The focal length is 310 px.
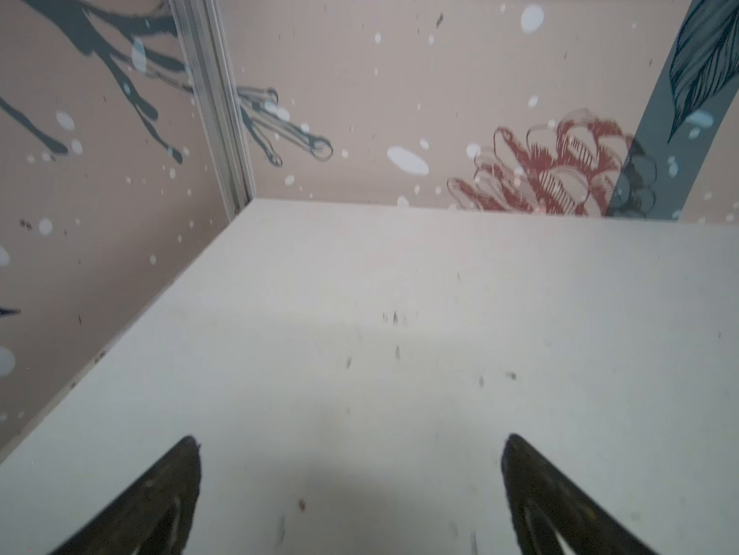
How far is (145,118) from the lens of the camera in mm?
333

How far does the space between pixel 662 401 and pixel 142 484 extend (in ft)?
0.975

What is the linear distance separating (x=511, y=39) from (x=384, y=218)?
0.798ft

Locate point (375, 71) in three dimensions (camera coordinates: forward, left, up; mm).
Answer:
(405, -6, 253)

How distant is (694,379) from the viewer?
24.2cm

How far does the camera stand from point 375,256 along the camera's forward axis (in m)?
0.354

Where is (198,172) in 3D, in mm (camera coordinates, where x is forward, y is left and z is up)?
(426, 245, 141)

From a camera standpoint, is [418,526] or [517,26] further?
[517,26]

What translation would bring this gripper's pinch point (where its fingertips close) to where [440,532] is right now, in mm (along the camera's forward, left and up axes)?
(71, -44, -74)

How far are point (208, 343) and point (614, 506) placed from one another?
0.284 metres

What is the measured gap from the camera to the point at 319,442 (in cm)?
19.7

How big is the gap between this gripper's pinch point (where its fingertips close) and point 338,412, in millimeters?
125

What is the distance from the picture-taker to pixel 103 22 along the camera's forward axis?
0.276 m

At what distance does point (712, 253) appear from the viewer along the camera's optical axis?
36.3 cm

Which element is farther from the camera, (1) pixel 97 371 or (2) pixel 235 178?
(2) pixel 235 178

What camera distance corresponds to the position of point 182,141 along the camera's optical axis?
0.389 meters

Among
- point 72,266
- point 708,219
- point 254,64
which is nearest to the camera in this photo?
point 72,266

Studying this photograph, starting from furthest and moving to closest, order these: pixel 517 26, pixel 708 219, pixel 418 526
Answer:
1. pixel 708 219
2. pixel 517 26
3. pixel 418 526

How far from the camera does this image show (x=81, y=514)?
16.3cm

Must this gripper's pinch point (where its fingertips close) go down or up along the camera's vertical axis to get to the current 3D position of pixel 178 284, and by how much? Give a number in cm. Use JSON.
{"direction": "up", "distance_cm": 4.2}

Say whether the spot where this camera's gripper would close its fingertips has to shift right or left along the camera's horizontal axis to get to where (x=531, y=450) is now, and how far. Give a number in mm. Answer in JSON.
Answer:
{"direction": "right", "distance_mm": 51}

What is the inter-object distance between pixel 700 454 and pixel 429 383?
158 millimetres

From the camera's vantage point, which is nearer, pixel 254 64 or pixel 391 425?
pixel 391 425

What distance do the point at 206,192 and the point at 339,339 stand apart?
0.329m

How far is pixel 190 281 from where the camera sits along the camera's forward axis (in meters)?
0.317

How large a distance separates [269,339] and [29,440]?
16.3 cm

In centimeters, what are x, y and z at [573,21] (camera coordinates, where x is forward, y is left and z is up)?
(36.0, -22.8, 26.8)
